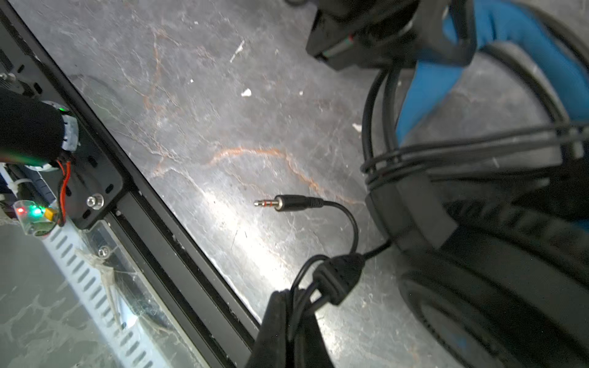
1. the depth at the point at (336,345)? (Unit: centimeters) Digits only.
18.1
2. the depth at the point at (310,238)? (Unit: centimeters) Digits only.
19.1
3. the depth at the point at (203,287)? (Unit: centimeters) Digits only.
20.0
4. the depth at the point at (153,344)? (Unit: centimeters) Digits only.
20.0
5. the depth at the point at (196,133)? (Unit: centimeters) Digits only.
21.3
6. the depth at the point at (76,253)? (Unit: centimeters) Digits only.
21.8
